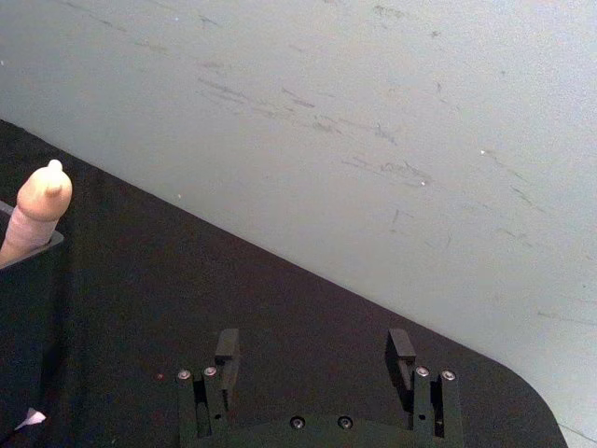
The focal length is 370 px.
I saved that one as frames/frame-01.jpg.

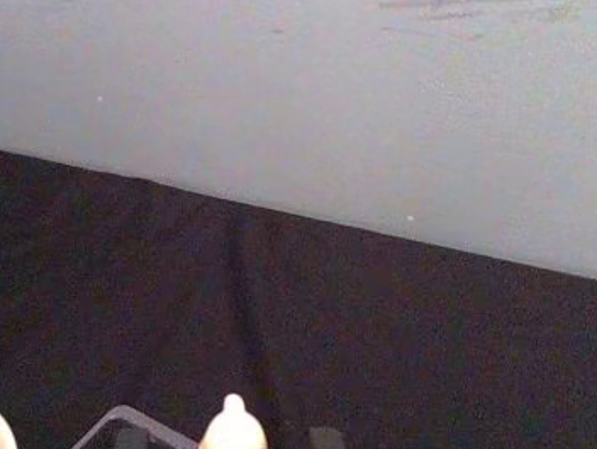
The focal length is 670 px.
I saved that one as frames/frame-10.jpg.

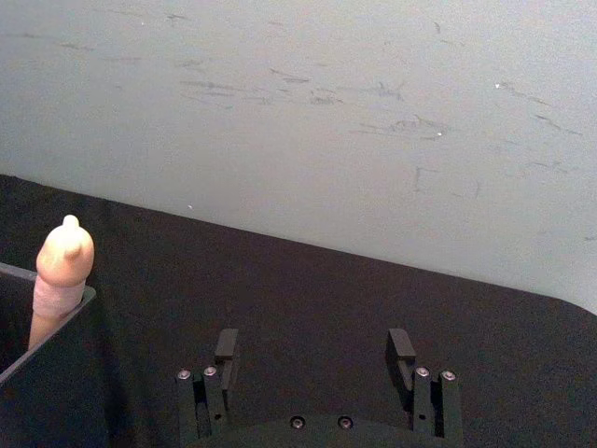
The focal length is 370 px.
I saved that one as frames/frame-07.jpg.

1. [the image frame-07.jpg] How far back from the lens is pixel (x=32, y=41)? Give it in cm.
Around 39.5 centimetres.
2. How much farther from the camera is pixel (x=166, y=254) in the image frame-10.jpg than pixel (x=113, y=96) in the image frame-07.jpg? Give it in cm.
8.9 centimetres.
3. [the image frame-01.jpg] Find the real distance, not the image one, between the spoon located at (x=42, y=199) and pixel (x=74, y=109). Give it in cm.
Around 40.5 centimetres.
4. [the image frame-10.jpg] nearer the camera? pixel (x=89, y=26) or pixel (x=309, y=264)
Pixel (x=309, y=264).
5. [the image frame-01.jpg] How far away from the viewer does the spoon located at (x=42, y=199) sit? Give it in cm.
Around 13.7 centimetres.
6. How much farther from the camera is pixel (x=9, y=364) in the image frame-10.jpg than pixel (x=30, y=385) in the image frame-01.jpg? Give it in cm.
22.0 centimetres.
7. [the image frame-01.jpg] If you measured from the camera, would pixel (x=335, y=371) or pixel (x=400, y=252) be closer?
Pixel (x=335, y=371).
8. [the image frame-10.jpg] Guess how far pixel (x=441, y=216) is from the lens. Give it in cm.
Around 45.7 centimetres.
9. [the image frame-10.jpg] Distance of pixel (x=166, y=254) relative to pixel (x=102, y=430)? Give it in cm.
Around 30.4 centimetres.
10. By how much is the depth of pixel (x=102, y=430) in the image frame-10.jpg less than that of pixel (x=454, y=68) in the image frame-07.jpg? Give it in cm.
13.2 centimetres.
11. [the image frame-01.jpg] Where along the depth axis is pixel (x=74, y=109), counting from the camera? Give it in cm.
Around 46.8 centimetres.
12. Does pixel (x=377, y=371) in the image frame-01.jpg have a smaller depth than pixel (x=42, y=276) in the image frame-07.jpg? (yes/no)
No.
